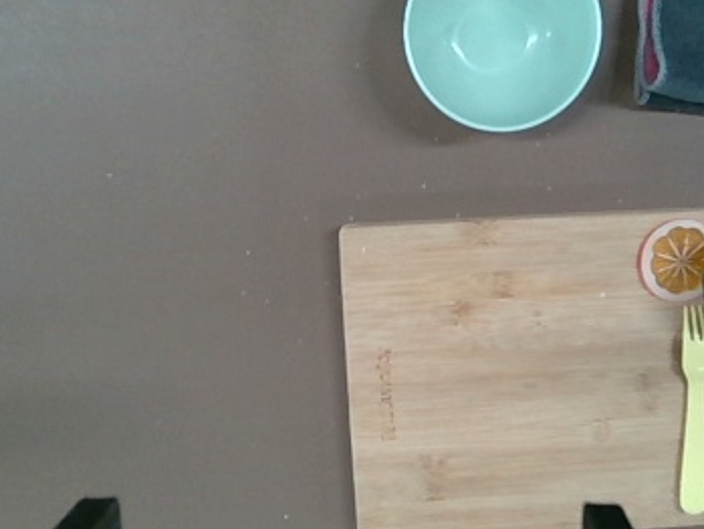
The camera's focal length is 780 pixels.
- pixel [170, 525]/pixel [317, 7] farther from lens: Pixel [170, 525].
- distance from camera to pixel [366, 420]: 0.559 meters.
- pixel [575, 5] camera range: 0.466 meters.
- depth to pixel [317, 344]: 0.563 meters.
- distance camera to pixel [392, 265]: 0.533 meters.
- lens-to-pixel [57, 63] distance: 0.528 meters.
